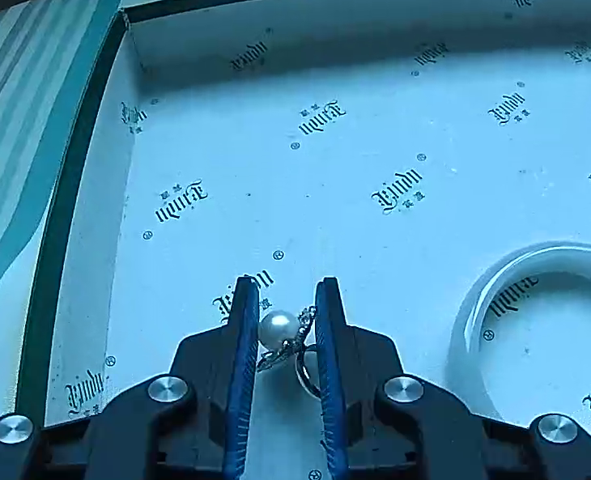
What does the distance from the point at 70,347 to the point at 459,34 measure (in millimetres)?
184

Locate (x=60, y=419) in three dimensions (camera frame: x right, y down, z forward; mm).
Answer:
(-56, 45, 106)

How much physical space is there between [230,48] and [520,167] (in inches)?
4.80

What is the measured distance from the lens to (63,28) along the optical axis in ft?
0.88

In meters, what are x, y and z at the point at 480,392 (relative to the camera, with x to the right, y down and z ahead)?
(0.044, 0.038, 0.110)

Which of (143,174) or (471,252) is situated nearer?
(471,252)

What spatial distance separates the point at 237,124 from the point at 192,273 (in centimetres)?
6.2

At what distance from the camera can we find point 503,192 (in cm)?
15.0

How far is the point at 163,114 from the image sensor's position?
185mm

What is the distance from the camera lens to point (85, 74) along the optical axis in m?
0.23

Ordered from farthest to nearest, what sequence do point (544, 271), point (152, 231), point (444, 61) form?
point (444, 61) → point (152, 231) → point (544, 271)

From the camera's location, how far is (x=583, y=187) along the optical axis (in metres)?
0.15

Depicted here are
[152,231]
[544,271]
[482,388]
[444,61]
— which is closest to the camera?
[482,388]

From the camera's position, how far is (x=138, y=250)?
0.500 ft

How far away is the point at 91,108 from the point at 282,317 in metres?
0.09

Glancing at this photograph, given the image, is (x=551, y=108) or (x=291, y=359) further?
(x=551, y=108)

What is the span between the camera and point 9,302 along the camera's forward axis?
15.0cm

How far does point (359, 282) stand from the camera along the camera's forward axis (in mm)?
140

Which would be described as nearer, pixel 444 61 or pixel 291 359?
pixel 291 359

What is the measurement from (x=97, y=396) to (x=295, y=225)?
3.05 inches

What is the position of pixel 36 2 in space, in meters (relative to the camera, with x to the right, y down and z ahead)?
(-0.192, -0.169, 0.298)

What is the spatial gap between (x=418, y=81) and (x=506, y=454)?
5.79 inches

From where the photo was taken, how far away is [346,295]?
13.8 cm
